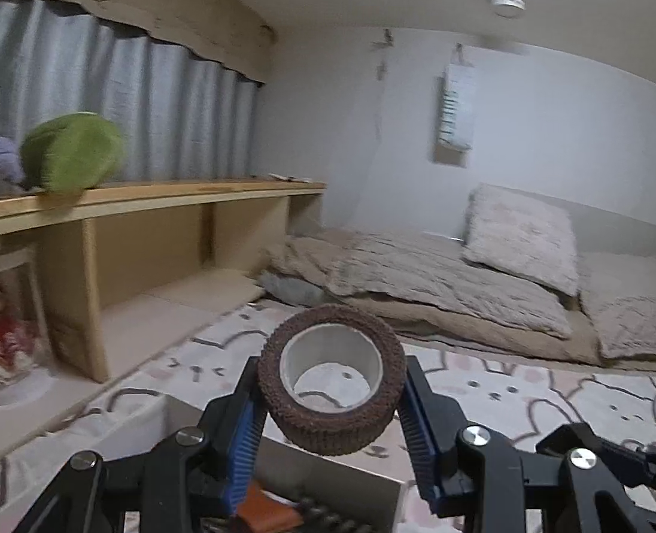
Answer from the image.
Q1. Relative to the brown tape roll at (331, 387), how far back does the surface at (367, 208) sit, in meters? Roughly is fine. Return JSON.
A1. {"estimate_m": 0.71}

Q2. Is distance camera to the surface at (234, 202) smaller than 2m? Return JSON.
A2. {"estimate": true}

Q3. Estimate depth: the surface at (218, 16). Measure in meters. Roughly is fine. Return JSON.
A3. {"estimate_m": 0.94}

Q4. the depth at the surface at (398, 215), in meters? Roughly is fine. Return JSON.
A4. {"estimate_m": 1.32}

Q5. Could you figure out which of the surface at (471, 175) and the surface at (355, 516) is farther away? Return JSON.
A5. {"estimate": "surface at (471, 175)"}

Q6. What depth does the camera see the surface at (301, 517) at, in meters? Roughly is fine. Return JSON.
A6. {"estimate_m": 0.26}

